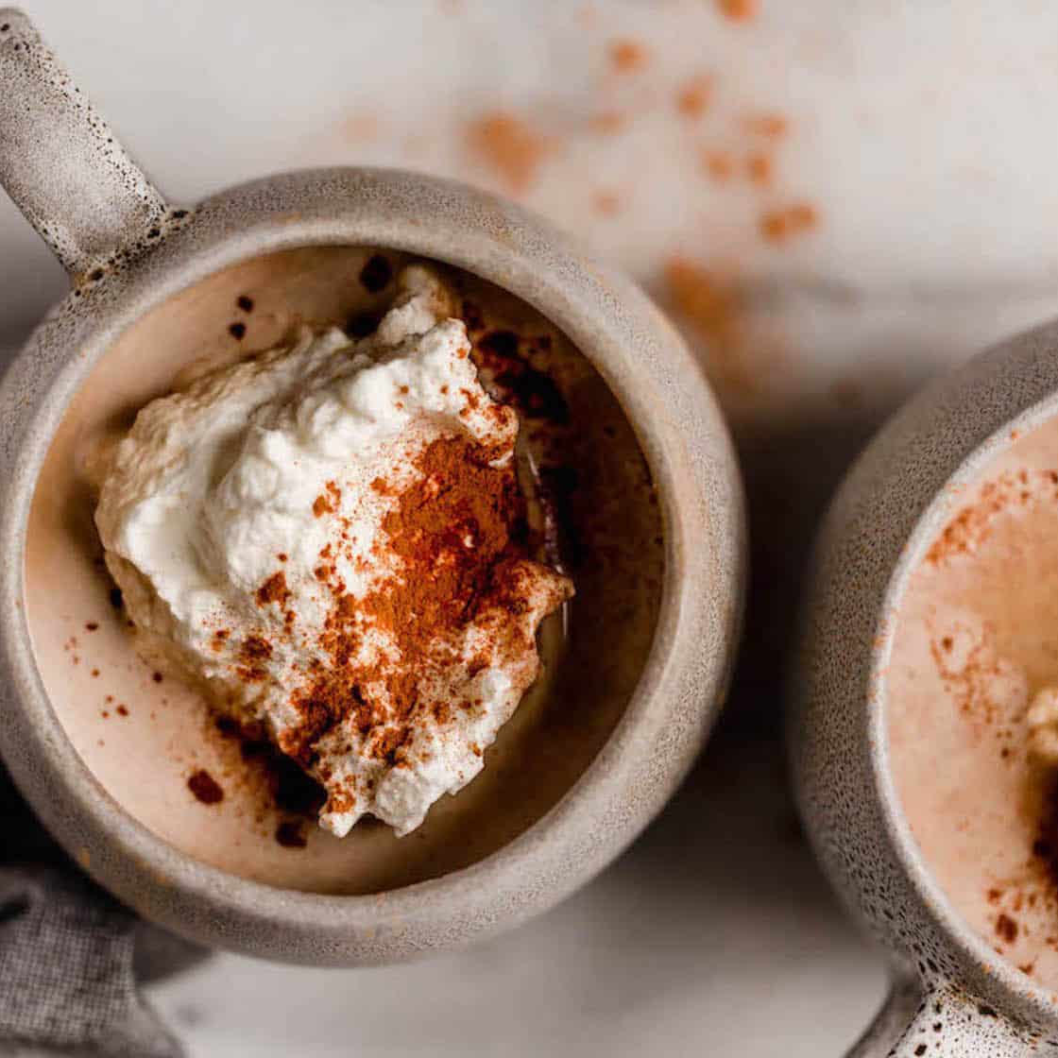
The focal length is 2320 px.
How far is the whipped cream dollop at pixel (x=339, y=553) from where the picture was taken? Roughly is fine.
26 centimeters
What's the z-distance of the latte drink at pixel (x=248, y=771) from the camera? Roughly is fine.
28 centimeters
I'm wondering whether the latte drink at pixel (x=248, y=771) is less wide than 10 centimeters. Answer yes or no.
yes
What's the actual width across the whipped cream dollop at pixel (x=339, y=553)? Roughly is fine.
5 centimeters
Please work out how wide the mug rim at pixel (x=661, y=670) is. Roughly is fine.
9 centimeters
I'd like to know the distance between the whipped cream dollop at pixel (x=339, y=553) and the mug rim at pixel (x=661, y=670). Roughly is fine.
4 centimeters
